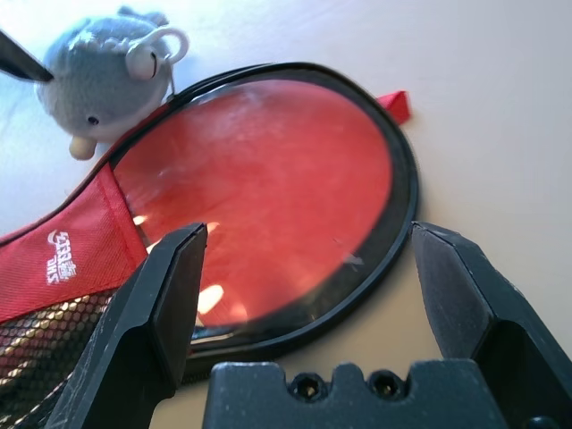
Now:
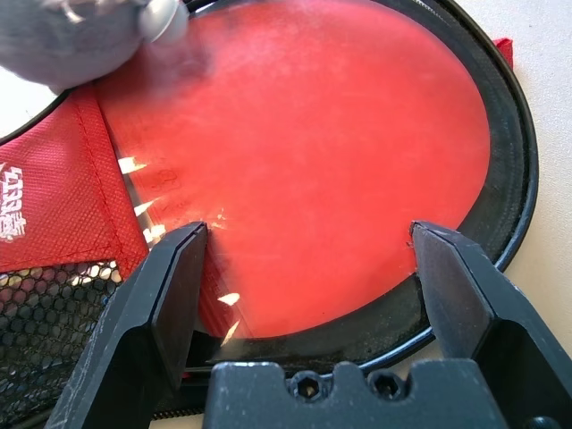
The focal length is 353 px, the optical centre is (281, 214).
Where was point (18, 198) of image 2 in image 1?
[68, 252]
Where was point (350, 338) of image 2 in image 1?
[303, 318]
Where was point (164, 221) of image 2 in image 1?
hidden
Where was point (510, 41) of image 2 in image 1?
[405, 92]
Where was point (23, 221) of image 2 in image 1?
[74, 266]
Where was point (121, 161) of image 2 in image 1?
[134, 218]
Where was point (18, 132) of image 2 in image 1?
[62, 207]
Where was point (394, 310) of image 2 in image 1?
[333, 295]
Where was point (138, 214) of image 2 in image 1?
[149, 253]
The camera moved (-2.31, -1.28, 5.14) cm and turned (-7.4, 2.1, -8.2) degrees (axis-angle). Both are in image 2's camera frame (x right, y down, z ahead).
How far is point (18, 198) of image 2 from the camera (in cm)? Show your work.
In image 1: (68, 252)
Lens distortion: small
Without the rotation = (68, 252) rotated by (7.4, -2.1, 8.2) degrees = (50, 174)
Disparity in x = 50 - 18 = 32 px
Pixels from centre = 50 - 281 = -231 px
Depth = (focal length × move right - pixels from centre × move ahead) / disparity = (353 × (-2.31) - (-231) × 5.14) / 32 = (-815.43 - (-1187.34)) / 32 = 371.91 / 32 = 11.6 cm
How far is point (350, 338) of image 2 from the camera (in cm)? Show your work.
In image 1: (303, 318)
Lens distortion: small
Without the rotation = (303, 318) rotated by (7.4, -2.1, 8.2) degrees = (278, 271)
Disparity in x = 278 - 350 = -72 px
Pixels from centre = 278 - 281 = -3 px
Depth = (focal length × move right - pixels from centre × move ahead) / disparity = (353 × (-2.31) - (-3) × 5.14) / (-72) = (-815.43 - (-15.42)) / (-72) = -800.01 / (-72) = 11.1 cm
